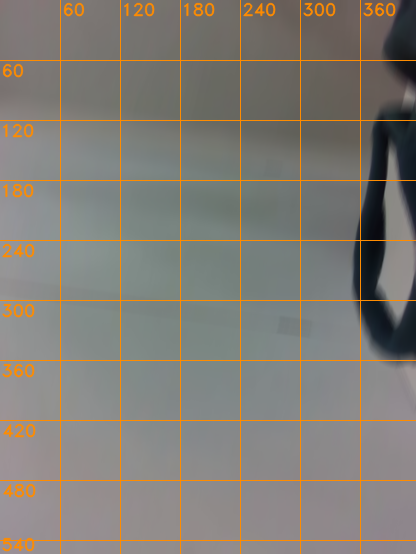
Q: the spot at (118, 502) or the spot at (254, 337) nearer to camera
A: the spot at (118, 502)
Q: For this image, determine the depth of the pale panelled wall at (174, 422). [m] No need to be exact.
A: around 0.50 m
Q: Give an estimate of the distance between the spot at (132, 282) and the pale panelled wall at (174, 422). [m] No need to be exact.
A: around 0.27 m
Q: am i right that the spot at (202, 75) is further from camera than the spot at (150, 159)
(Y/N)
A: Y
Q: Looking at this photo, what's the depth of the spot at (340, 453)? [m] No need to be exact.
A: around 0.50 m
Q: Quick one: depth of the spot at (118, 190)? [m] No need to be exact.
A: around 1.03 m
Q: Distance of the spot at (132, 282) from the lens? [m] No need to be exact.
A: around 0.72 m
